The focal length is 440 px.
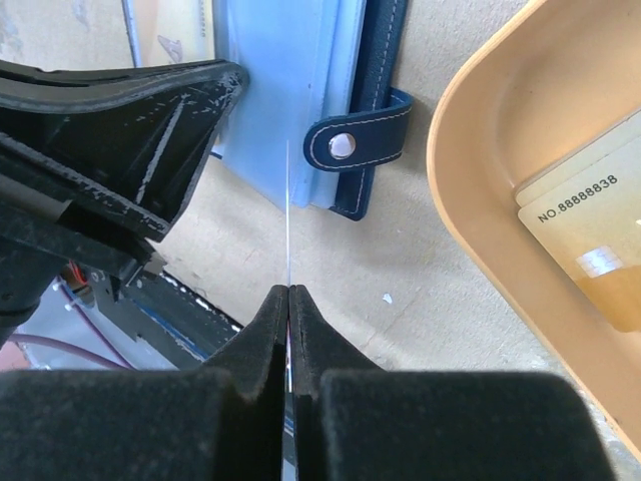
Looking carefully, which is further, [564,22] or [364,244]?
[364,244]

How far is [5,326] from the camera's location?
0.16 m

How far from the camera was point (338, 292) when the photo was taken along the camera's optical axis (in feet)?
0.79

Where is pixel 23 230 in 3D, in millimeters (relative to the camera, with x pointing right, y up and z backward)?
(-96, 3, -134)

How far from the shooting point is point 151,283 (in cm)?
36.6

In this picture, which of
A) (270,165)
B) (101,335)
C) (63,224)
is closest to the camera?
(63,224)

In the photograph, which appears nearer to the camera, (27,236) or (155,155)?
(27,236)

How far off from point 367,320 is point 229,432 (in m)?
0.20

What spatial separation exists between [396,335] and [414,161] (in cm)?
9.6

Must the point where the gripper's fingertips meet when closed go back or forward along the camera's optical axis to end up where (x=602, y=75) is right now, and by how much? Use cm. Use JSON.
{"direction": "back", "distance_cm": 2.0}

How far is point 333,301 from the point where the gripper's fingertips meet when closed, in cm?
10.0

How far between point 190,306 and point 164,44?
0.653 feet

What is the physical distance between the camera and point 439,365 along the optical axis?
223 millimetres

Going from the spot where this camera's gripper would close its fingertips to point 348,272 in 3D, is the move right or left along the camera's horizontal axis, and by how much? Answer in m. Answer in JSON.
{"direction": "right", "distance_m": 0.025}

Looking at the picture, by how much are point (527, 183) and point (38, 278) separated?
179mm

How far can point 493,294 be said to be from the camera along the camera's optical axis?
0.19 meters

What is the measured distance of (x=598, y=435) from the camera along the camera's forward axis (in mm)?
33

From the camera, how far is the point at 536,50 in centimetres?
13.3

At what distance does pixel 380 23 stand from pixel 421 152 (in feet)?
0.17

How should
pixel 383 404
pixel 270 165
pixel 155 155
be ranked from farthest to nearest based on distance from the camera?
pixel 270 165 > pixel 155 155 > pixel 383 404

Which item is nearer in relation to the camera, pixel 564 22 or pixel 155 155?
pixel 564 22

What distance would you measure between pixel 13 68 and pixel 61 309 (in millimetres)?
448

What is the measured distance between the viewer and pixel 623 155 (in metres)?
0.13

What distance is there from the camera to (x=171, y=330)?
0.38m

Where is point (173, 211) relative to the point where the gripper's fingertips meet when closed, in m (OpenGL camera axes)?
(-0.054, 0.030, -0.039)

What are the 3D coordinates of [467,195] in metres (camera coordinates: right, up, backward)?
(0.046, 0.014, -0.142)

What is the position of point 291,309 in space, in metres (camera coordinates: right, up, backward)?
(-0.008, -0.018, -0.116)
